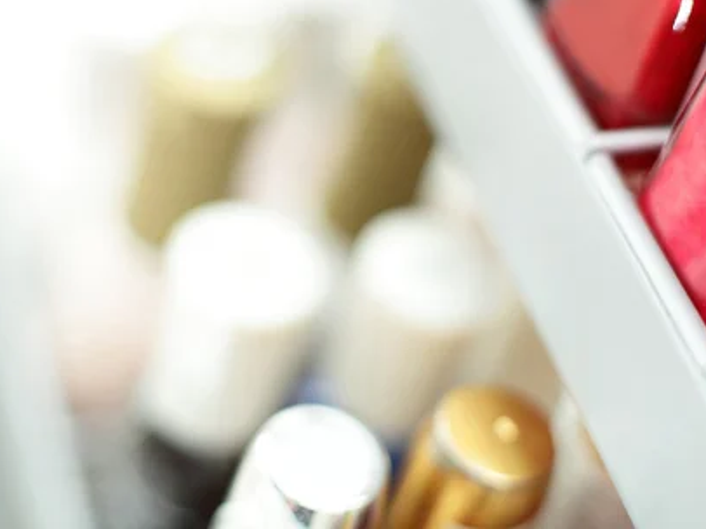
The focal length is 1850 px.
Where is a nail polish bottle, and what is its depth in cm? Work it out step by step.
Location: (160, 194)
Edges: (70, 402), (240, 26)
Size in pixels = sqrt((240 - 70)**2 + (402 - 26)**2) = 413 px
True size ~ 6.2 cm
Distance = focal length * true size / size in pixels = 1850 * 6.2 / 413 = 27.8 cm
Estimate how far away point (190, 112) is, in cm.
27.2
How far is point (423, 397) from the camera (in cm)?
25.5
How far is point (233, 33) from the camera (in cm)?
28.9
